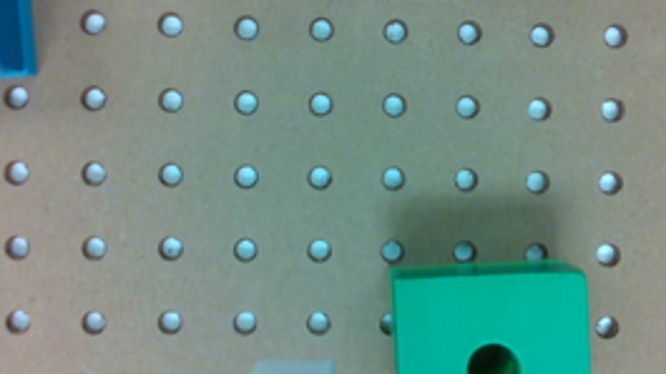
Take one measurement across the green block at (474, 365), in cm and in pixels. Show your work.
True size ~ 5.9 cm
Edges: (397, 369), (588, 360)
Size in the image = sqrt((588 - 397)**2 + (369 - 360)**2) = 191 px
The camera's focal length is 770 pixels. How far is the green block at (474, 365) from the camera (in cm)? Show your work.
Depth = focal length * true size / size in the image = 770 * 5.9 / 191 = 23.8 cm
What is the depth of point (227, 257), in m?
0.265
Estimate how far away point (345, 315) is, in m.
0.267
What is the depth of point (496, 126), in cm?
26.6
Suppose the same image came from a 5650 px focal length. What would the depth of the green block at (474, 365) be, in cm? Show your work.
Depth = focal length * true size / size in the image = 5650 * 5.9 / 191 = 174.5 cm
